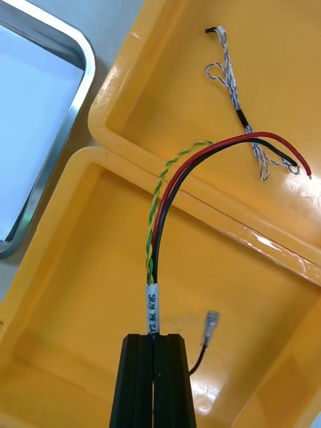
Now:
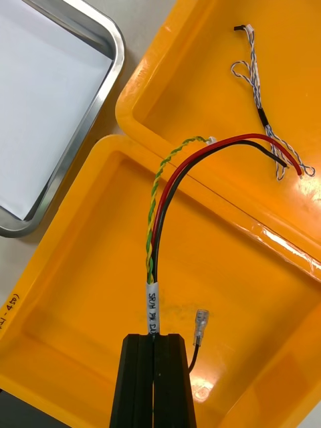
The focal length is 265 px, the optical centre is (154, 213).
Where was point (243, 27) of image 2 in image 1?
[214, 29]
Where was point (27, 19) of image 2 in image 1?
out of view
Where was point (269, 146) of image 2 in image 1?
[251, 147]
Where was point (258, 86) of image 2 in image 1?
[234, 87]
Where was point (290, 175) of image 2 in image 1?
[275, 175]
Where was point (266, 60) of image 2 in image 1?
[240, 60]
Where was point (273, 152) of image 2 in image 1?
[255, 152]
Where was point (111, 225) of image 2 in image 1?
[96, 239]
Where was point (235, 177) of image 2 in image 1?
[219, 181]
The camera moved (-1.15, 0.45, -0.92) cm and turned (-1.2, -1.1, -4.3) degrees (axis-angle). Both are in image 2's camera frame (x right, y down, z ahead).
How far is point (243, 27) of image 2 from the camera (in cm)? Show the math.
Match in image 1: (214, 29)
Lens distortion: too large to triangulate
Depth by eye ≈ 27.3 cm
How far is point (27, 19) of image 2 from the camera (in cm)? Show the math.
Match in image 1: out of view, so can't triangulate
Depth by eye ≈ 28.1 cm
